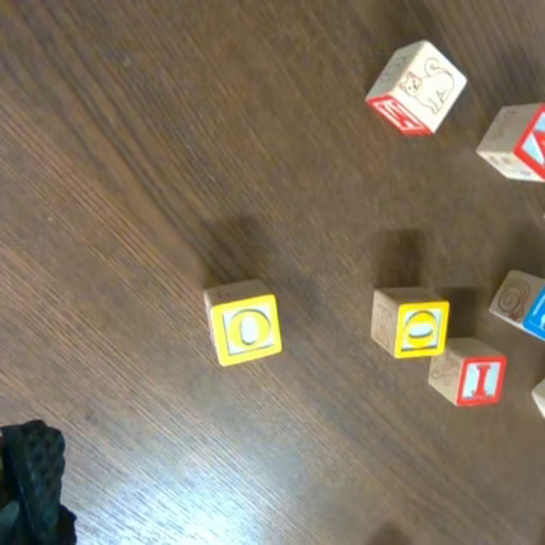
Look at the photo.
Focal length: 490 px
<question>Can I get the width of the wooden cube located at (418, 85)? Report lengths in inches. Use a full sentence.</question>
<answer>Measured across, the wooden cube located at (418, 85) comes to 1.5 in.</answer>
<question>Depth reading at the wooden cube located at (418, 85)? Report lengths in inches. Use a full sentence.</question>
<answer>The wooden cube located at (418, 85) is at a depth of 9.0 in.</answer>
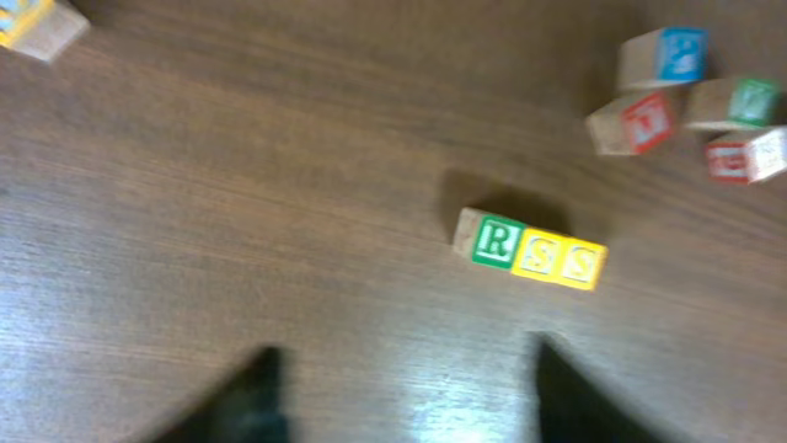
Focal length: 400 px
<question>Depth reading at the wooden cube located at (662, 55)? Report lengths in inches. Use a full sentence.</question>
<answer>The wooden cube located at (662, 55) is at a depth of 9.6 in.</answer>
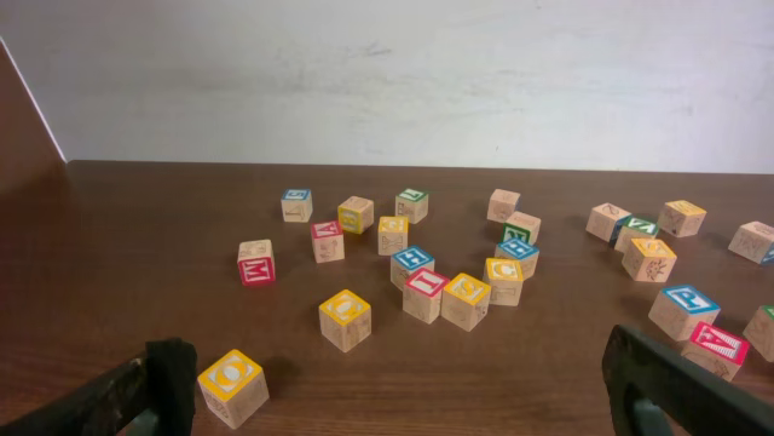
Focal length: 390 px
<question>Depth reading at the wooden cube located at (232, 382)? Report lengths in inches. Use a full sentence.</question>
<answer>The wooden cube located at (232, 382) is at a depth of 9.9 in.</answer>
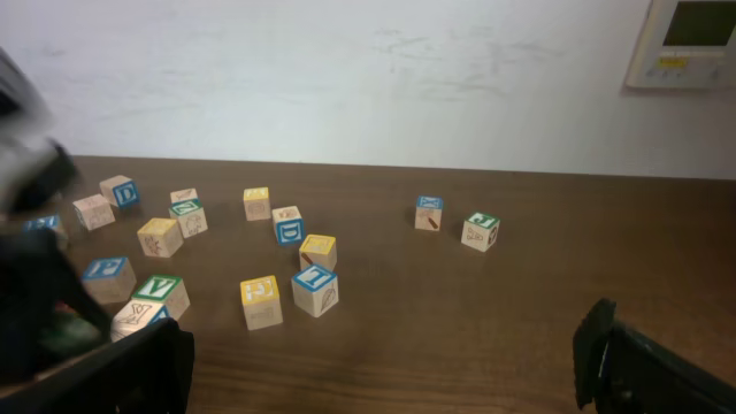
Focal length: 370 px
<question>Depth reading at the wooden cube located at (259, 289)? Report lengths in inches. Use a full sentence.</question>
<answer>The wooden cube located at (259, 289) is at a depth of 12.7 in.</answer>
